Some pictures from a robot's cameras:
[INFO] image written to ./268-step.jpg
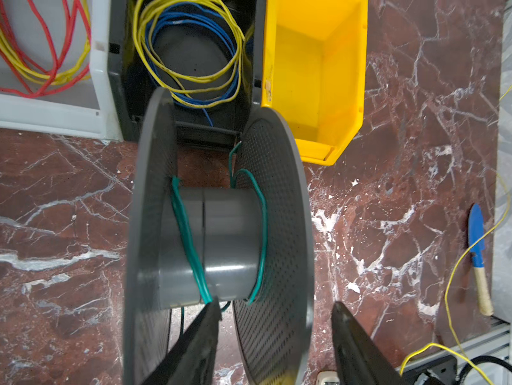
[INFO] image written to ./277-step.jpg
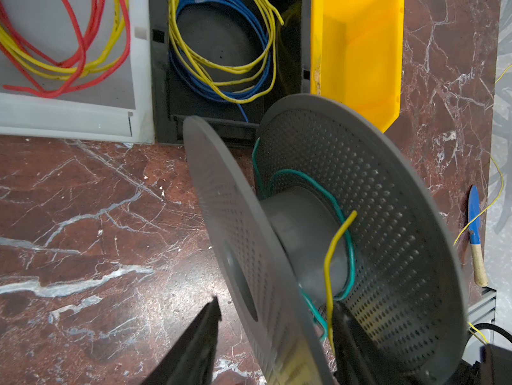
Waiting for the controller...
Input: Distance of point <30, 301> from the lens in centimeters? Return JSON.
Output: {"value_cm": 19.3}
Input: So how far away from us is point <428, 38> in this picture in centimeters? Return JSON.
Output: {"value_cm": 35.6}
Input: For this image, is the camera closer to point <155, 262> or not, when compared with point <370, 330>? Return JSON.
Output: {"value": false}
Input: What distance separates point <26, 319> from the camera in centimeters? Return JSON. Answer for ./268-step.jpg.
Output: {"value_cm": 22.8}
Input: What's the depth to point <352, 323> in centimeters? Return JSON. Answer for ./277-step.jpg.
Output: {"value_cm": 7.6}
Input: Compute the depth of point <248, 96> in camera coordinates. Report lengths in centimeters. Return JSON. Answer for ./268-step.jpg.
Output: {"value_cm": 21.3}
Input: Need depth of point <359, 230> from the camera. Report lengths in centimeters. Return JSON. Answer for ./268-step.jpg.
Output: {"value_cm": 33.7}
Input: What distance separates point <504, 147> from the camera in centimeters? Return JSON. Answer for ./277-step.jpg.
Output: {"value_cm": 49.7}
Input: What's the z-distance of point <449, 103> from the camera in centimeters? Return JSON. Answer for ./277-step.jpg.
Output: {"value_cm": 39.2}
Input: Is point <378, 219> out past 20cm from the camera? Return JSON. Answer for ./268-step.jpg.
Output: {"value": true}
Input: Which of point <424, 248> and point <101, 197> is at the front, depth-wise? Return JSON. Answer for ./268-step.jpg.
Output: {"value": "point <101, 197>"}
